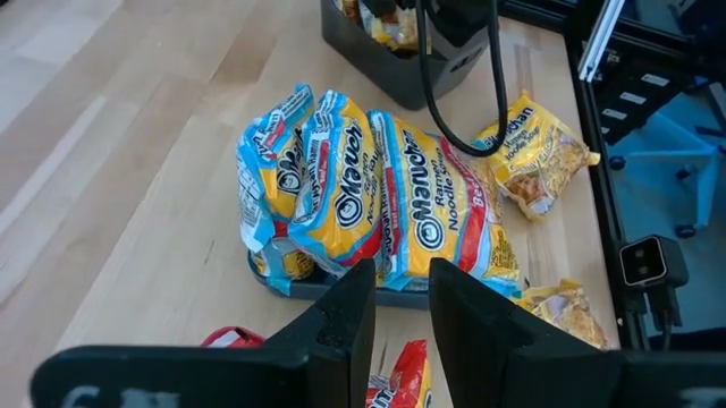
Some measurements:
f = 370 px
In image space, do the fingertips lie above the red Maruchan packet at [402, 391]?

yes

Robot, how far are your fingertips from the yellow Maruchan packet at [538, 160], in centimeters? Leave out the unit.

34.9

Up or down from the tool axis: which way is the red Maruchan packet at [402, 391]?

down

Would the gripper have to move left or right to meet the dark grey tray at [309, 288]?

left

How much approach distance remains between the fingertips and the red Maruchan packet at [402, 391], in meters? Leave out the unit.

0.029

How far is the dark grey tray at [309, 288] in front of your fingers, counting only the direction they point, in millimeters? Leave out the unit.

136

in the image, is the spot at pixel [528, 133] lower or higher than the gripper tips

higher

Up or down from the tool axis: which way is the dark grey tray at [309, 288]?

down

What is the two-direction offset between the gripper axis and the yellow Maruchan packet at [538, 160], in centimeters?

right: 17.7, then down: 3.2

